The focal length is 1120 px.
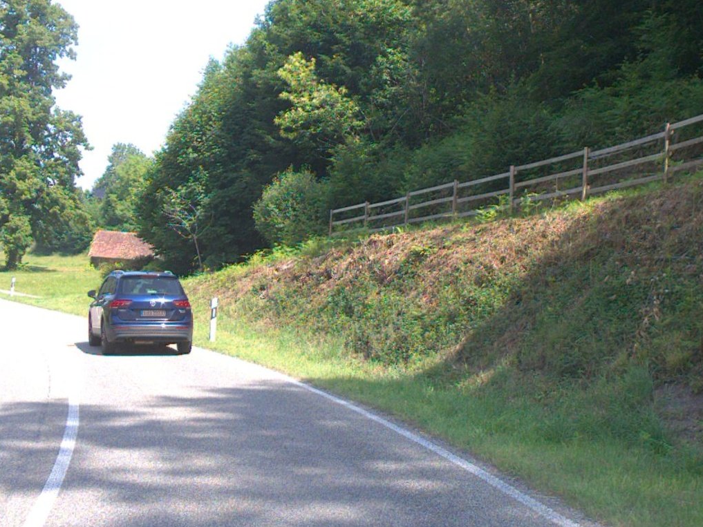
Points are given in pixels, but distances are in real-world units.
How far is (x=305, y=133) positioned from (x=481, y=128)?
14.5m

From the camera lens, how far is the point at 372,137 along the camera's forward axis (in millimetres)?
47400

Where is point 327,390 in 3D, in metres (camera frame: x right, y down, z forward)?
(-0.34, 1.69, 15.51)

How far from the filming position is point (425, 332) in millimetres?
21557

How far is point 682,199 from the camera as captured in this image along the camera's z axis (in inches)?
634

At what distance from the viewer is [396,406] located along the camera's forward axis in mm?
13200

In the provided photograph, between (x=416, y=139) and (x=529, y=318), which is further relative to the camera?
(x=416, y=139)

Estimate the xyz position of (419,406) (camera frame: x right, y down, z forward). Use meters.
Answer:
(0.80, 1.62, 13.28)

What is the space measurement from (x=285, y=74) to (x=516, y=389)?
32641 millimetres

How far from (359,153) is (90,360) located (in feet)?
70.0

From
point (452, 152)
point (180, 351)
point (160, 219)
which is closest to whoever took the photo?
point (180, 351)

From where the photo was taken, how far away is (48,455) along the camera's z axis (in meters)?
9.68

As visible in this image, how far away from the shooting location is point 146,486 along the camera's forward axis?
27.1 ft

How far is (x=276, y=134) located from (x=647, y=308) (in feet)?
118

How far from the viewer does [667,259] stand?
14.3 m

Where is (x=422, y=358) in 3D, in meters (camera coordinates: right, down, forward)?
(1.29, 1.66, 20.50)

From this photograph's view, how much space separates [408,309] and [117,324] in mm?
5986

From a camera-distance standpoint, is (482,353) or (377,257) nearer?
(482,353)

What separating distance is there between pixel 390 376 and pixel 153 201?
3953 centimetres

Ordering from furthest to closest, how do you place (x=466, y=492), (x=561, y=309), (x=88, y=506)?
(x=561, y=309) > (x=466, y=492) > (x=88, y=506)

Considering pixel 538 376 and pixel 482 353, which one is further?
pixel 482 353

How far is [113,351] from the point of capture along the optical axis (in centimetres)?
2155

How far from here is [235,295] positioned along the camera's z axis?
115 ft
